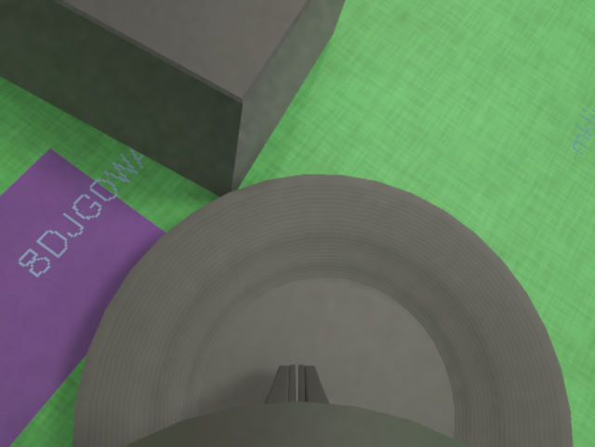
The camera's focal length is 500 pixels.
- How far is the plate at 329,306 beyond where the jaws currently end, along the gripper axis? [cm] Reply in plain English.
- About 2.4 centimetres along the axis.
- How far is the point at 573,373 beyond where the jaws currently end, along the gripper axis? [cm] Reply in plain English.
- About 3.3 centimetres along the axis.
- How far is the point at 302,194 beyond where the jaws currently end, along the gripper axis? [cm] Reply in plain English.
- About 2.8 centimetres along the axis.
